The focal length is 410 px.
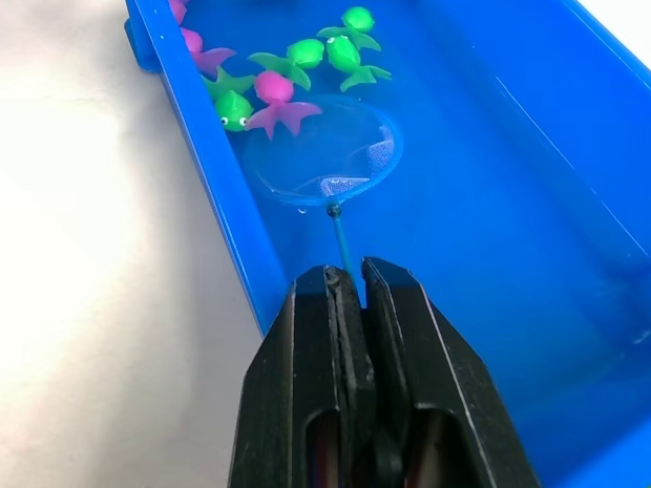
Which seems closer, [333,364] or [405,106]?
[333,364]

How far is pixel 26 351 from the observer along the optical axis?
150mm

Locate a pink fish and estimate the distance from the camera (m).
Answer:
[273,100], 0.185 m

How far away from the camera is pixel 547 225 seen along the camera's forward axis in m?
0.188

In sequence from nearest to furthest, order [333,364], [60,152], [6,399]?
[333,364] → [6,399] → [60,152]

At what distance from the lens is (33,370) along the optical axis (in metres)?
0.147

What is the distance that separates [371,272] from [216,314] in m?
0.103

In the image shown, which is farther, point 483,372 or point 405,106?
point 405,106

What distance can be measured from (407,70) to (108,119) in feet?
0.521

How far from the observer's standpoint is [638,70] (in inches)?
6.30

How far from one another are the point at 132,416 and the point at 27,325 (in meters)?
0.055

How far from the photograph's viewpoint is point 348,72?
0.689 feet

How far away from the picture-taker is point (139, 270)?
0.569 ft

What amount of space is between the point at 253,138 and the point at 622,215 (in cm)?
17.0

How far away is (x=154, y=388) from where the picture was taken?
15.0 centimetres

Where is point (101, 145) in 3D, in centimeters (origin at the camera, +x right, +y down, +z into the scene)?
(-10.9, -4.8, 19.8)

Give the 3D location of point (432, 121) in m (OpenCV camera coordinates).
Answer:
(0.054, -0.063, 0.208)

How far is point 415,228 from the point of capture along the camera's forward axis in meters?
0.179

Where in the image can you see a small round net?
(327, 147)
